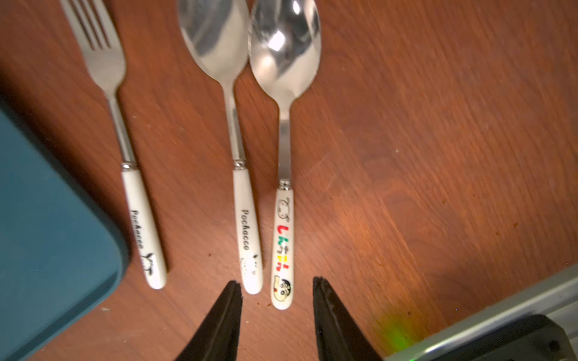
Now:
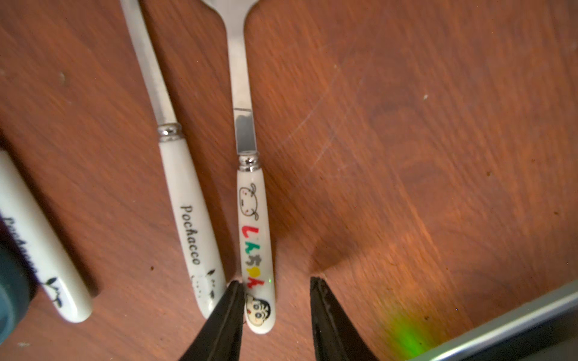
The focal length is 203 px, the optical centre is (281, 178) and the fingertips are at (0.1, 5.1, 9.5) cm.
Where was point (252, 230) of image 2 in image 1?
[284, 228]
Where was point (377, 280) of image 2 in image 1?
[370, 277]
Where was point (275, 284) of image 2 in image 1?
[294, 272]
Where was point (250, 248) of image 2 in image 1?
[281, 241]
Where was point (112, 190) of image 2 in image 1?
[195, 198]
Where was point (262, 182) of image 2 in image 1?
[292, 197]
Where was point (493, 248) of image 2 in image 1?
[454, 257]
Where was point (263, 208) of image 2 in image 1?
[292, 214]
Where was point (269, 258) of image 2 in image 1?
[292, 250]
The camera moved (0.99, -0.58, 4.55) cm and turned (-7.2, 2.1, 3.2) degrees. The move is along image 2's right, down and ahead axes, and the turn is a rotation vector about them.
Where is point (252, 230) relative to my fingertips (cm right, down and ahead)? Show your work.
Same point in image 1: (284, 228)
Lens distortion: small
Corrected for the turn = (284, 228) rotated by (7.2, -2.1, -3.2) degrees = (279, 202)
Parallax in y = 202 - 230 = -28 px
Pixels from centre = 202 - 178 = 24 px
Depth = (focal length * move down - pixels from centre * move ahead) / parallax = (203 * (-0.58) - 24 * 4.55) / (-28) = (-117.74 - 109.2) / (-28) = -226.94 / (-28) = 8.1 cm
Right of the camera = (x - centre x) * depth / focal length = (252 - 281) * 8.1 / 203 = -1.2 cm
Down from the camera = (y - centre y) * depth / focal length = (230 - 178) * 8.1 / 203 = 2.1 cm
Offset = (right, down, depth) - fingertips = (-1.2, 2.1, 8.1) - (0.1, 5.1, 9.5) = (-1.3, -3.0, -1.4) cm
Between the fingers? no
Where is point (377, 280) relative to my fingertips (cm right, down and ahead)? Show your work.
Same point in image 1: (370, 277)
Lens distortion: small
Corrected for the turn = (370, 277) rotated by (7.2, -2.1, -3.2) degrees = (362, 241)
Parallax in y = 241 - 280 = -39 px
Pixels from centre = 241 - 178 = 63 px
Depth = (focal length * move down - pixels from centre * move ahead) / parallax = (203 * (-0.58) - 63 * 4.55) / (-39) = (-117.74 - 286.65) / (-39) = -404.39 / (-39) = 10.4 cm
Right of the camera: about 5.0 cm
Down from the camera: about 4.9 cm
Offset = (right, down, depth) - fingertips = (5.0, 4.9, 10.4) - (0.1, 5.1, 9.5) = (4.9, -0.2, 0.9) cm
Between the fingers? maybe
